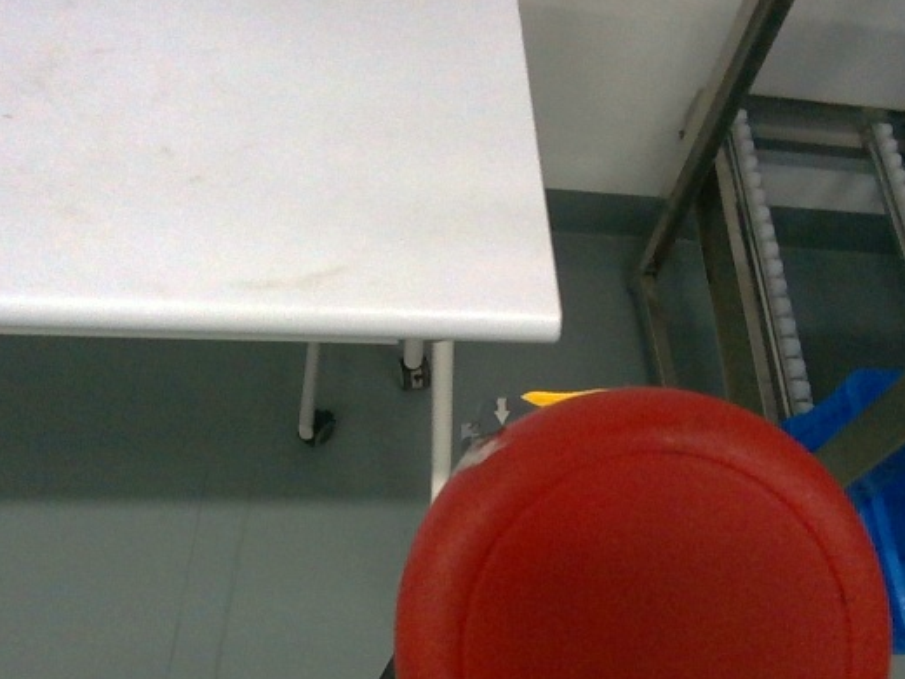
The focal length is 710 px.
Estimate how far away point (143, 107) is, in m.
0.462
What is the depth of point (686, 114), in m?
1.230
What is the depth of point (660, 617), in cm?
5.4
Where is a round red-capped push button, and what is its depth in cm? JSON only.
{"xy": [643, 634], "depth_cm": 5.4}
